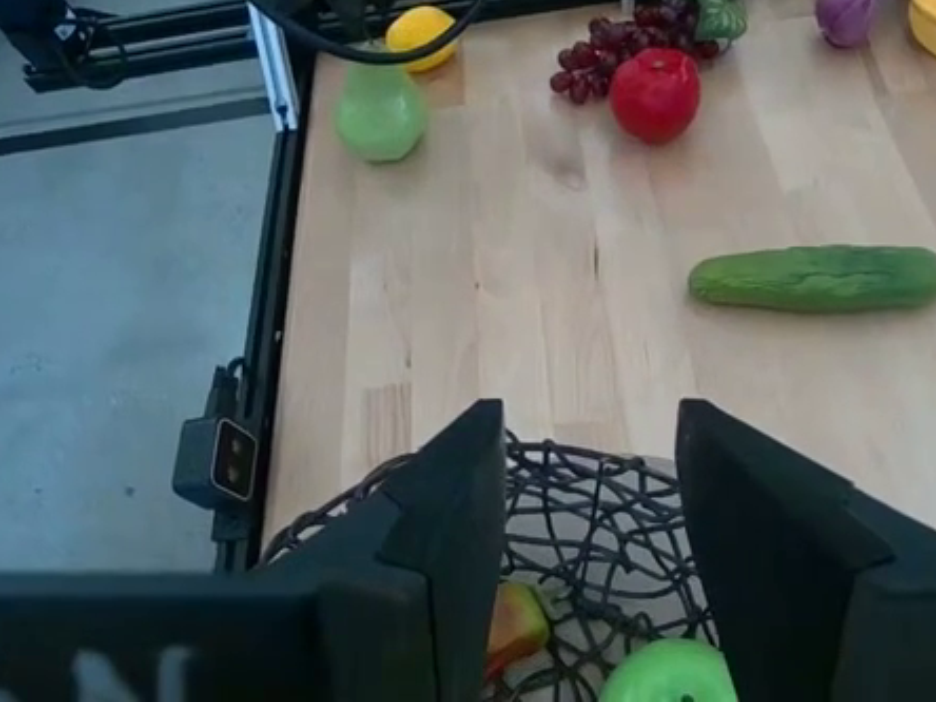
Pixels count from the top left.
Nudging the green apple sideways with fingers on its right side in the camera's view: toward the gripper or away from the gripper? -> toward the gripper
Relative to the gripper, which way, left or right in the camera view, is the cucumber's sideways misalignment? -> right
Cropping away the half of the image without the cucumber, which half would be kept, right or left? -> right
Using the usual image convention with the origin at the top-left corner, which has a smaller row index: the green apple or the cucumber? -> the cucumber
